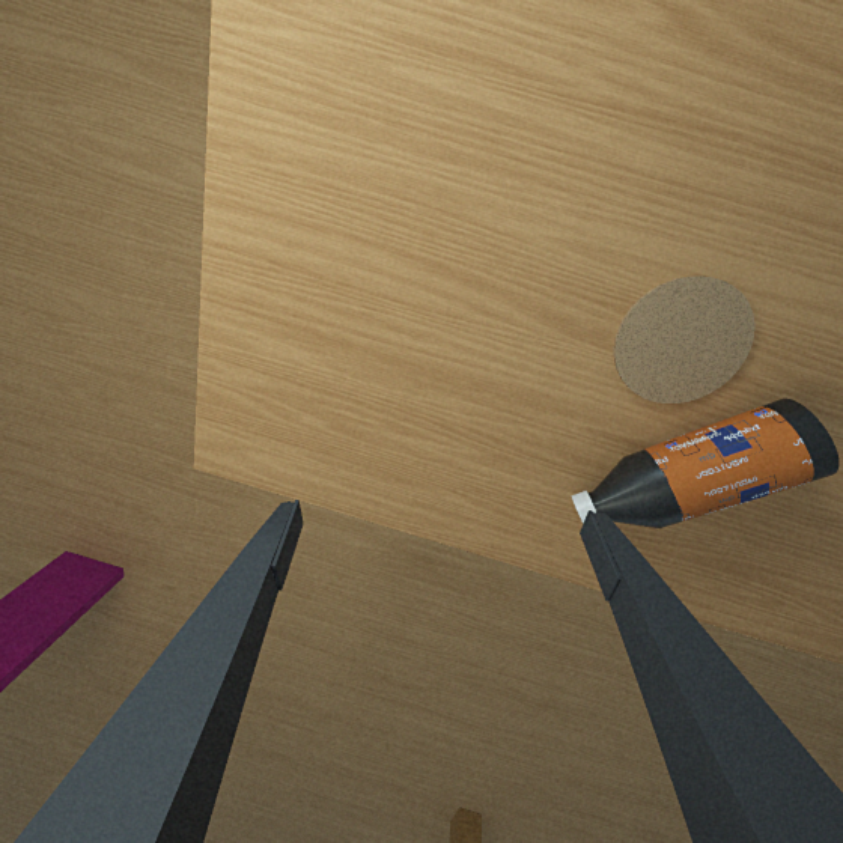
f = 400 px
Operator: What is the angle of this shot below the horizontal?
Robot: 66 deg
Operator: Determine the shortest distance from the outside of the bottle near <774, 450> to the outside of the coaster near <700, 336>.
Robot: 22 mm
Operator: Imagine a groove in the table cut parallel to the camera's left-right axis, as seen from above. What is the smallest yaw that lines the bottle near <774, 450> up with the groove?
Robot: 28 deg
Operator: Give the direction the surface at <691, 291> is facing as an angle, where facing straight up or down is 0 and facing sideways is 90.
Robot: 0 deg
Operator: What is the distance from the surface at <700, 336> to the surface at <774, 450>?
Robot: 93 mm
